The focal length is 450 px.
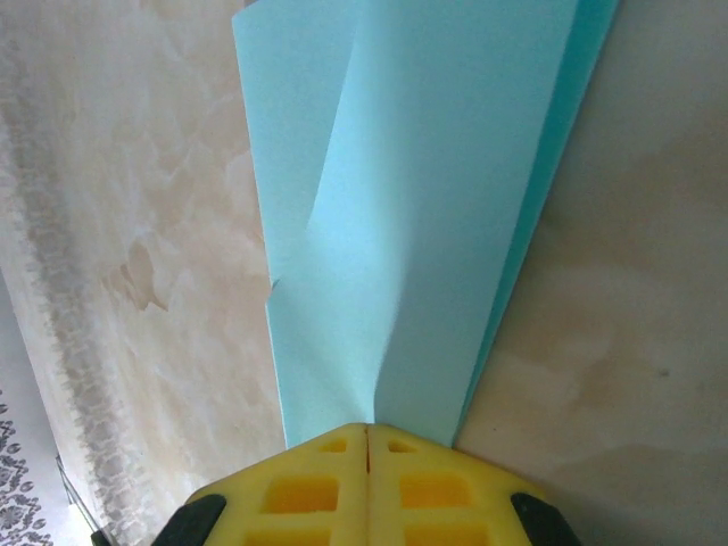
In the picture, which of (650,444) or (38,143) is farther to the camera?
(38,143)

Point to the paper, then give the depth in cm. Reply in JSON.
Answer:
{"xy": [421, 205], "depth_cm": 7.0}

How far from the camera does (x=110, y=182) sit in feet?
0.567

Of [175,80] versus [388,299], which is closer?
[388,299]

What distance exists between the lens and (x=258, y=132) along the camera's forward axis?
0.313 ft

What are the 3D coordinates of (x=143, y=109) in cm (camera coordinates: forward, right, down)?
(13.5, -6.7, -5.1)

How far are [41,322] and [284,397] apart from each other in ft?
1.332

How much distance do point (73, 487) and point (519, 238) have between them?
67.7 cm

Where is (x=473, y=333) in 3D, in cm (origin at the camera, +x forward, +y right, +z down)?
(6.9, 1.7, 0.9)

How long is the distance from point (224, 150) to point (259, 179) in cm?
1.6

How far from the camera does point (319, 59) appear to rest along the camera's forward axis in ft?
0.255

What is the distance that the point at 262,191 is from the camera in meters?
0.100

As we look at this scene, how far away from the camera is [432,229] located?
0.070m

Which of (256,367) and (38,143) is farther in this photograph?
(38,143)

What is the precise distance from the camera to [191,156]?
0.394ft

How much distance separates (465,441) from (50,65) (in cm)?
22.6

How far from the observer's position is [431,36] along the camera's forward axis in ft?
0.201

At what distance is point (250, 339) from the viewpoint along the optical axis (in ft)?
0.401
